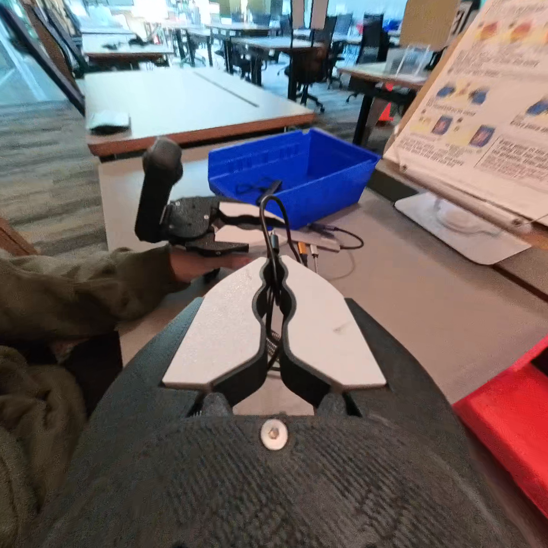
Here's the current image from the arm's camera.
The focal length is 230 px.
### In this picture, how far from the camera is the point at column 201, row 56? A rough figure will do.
Around 443 centimeters.

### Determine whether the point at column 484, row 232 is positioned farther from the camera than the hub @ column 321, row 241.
yes

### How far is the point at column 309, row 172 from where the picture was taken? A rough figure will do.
Roughly 63 centimeters.

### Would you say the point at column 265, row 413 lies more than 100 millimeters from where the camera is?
yes

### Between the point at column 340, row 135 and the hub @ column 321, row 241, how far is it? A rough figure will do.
The distance is about 322 centimeters.

